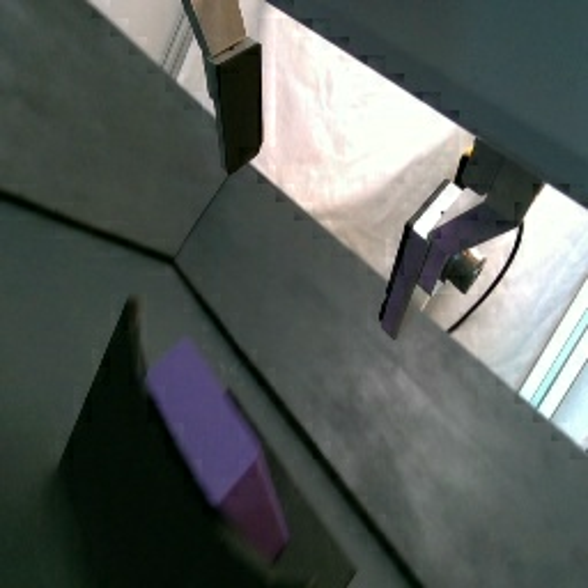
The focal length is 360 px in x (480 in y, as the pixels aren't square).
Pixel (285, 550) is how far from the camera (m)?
Roughly 0.201 m.
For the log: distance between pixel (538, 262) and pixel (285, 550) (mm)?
It comes to 452 mm.
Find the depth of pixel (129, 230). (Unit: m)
Close to 0.437 m.
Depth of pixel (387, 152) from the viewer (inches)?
The camera is 23.3 in from pixel (387, 152).
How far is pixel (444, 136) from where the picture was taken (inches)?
That's 21.6 in.
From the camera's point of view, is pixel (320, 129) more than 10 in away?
Yes
